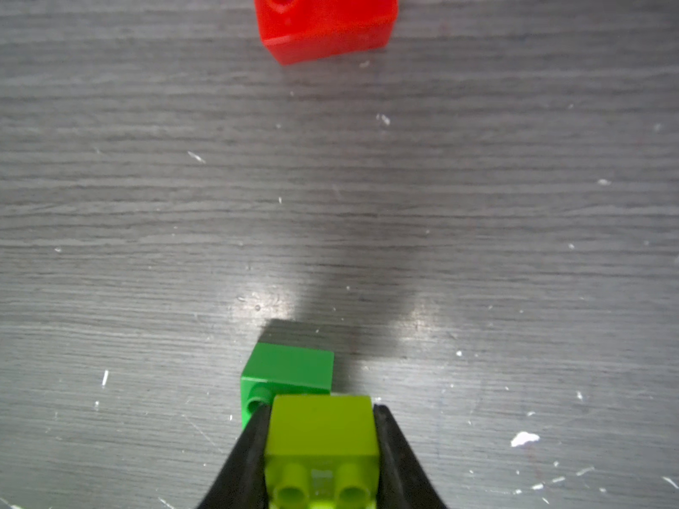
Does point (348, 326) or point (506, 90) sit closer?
point (506, 90)

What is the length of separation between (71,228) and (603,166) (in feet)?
0.593

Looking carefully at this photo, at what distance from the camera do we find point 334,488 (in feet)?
0.244

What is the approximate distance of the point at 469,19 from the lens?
7.8 centimetres

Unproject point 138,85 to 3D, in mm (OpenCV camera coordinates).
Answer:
(-63, -49, 87)

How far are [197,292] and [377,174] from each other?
78 mm

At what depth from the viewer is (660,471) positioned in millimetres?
122

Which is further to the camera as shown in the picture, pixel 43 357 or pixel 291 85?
pixel 43 357

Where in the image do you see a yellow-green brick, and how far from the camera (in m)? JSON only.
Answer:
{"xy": [321, 430], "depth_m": 0.079}

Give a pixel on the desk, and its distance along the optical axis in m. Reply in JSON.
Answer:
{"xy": [113, 219], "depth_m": 0.102}

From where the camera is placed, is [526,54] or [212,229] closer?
[526,54]

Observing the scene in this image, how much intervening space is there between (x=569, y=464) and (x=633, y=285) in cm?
7.7

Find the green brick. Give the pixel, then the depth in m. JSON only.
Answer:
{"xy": [289, 368], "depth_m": 0.102}

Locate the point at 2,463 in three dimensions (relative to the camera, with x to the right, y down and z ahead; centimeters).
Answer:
(-18.5, 10.7, 14.9)

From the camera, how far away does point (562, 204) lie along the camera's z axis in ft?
0.301

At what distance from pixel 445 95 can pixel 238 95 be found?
6.2 centimetres

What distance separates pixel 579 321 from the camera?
0.103 meters

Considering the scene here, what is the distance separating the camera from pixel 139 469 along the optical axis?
14.2cm

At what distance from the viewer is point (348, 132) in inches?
3.49

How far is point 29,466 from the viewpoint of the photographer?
148 mm
